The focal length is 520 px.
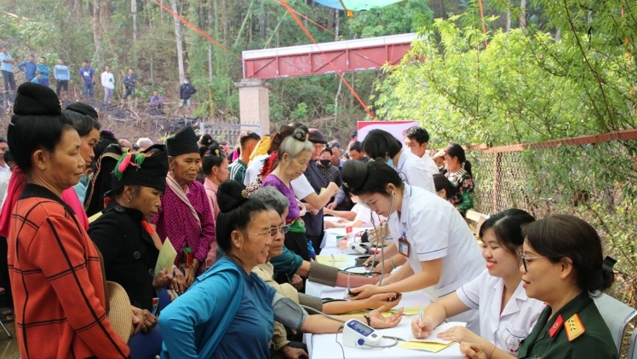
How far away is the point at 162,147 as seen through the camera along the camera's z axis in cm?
210

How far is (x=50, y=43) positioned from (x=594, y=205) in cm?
2397

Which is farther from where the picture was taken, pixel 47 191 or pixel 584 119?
pixel 584 119

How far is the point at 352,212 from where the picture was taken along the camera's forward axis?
5.24 meters

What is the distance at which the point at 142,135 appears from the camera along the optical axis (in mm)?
18655

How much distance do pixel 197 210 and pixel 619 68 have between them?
7.30 ft

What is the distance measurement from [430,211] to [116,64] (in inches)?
924

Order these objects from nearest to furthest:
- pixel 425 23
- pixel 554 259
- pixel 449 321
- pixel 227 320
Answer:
pixel 554 259 < pixel 227 320 < pixel 449 321 < pixel 425 23

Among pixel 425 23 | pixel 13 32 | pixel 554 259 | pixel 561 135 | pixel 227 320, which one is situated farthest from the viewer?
pixel 13 32

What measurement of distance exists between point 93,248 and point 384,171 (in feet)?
3.91

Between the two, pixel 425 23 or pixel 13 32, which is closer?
pixel 425 23

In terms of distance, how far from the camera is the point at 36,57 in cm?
2068

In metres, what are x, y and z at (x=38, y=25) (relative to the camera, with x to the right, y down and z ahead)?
(-11.27, -6.21, 21.06)

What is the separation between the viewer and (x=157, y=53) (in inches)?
998

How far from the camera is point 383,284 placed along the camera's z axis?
252 centimetres

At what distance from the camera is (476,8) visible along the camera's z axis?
3.94 metres

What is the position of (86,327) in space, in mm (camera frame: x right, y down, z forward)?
(-626, 397, 1410)

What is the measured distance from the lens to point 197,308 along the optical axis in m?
1.57

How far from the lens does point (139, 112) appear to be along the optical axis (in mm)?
19529

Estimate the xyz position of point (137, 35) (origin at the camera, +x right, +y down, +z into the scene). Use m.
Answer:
(-8.89, -7.07, 25.68)

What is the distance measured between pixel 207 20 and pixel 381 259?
25149 mm

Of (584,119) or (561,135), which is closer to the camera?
(584,119)

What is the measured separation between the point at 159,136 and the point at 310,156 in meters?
16.5
